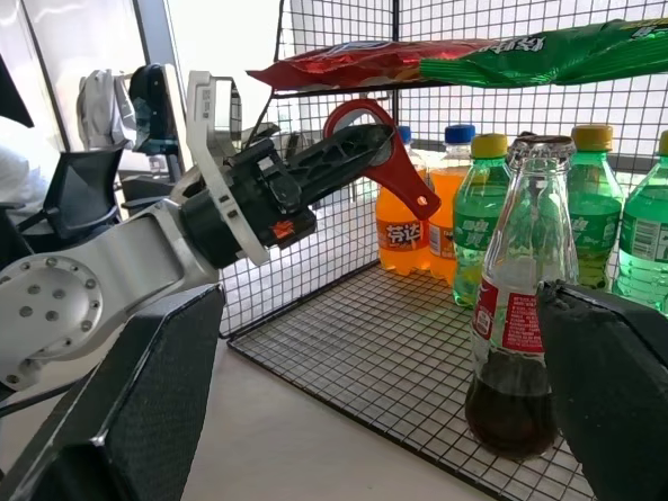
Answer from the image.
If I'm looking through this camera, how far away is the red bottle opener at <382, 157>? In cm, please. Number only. 27
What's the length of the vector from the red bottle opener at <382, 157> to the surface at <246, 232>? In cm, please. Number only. 9
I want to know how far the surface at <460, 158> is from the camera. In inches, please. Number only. 17
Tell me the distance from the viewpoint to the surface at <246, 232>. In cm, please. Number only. 24
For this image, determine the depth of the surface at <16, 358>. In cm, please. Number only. 22
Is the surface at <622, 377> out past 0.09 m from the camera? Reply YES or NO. NO
